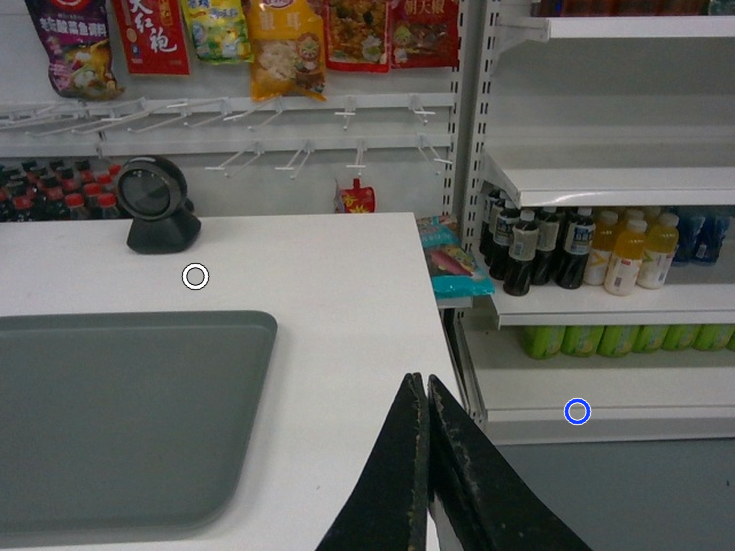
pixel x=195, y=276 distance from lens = 61cm
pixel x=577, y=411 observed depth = 113cm
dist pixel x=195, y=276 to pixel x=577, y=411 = 96cm
